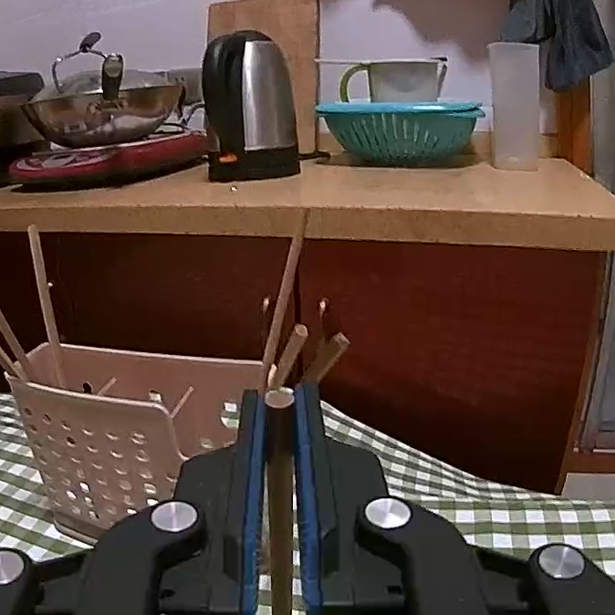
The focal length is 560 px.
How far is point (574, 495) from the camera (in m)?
1.210
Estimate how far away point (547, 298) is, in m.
0.590
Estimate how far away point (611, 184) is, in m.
1.095
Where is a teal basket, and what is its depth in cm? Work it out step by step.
Pixel: (391, 135)
Edge pixels: (332, 133), (471, 134)
Span in pixels = √((471 - 332)² + (134 - 133)²) = 139 px
Physical span ≈ 23.4 cm
Depth = focal length × physical span / span in pixels = 560 × 23.4 / 139 = 94.3 cm
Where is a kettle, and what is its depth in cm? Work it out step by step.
Pixel: (244, 69)
Edge pixels: (204, 108), (293, 101)
Span in pixels = √((293 - 204)² + (108 - 101)²) = 89 px
Physical span ≈ 13.6 cm
Depth = focal length × physical span / span in pixels = 560 × 13.6 / 89 = 85.6 cm
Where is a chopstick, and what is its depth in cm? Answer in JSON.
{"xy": [36, 255], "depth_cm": 40.7}
